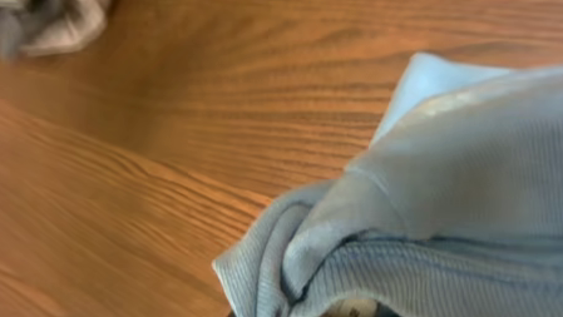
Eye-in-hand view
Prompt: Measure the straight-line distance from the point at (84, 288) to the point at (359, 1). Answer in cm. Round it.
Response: 32 centimetres

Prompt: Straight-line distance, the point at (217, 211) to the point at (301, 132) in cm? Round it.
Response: 8 centimetres

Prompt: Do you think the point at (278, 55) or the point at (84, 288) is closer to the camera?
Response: The point at (278, 55)

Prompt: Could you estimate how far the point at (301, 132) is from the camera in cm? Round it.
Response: 27 centimetres

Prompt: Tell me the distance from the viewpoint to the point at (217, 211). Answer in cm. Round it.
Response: 29 centimetres

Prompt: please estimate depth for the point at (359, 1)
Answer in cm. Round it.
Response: 26 centimetres

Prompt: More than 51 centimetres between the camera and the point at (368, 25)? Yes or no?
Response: No

